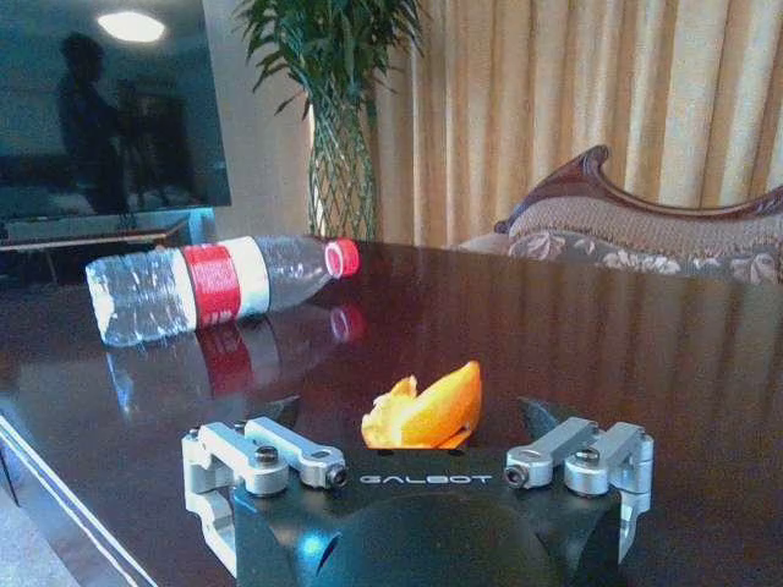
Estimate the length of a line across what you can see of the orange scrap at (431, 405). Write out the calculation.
Physical size ≈ 4.6 cm
Opposite edges: (373, 405), (481, 405)
Size in pixels = 481 - 373 = 108 px
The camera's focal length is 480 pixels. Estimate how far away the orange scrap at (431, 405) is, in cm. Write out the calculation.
Depth = focal length × physical size / size in pixels = 480 × 4.6 / 108 = 20.4 cm
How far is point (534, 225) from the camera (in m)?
1.610
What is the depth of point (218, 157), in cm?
219.9
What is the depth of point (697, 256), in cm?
126.6
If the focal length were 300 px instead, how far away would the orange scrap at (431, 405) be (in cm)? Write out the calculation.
Depth = focal length × physical size / size in pixels = 300 × 4.6 / 108 = 12.8 cm
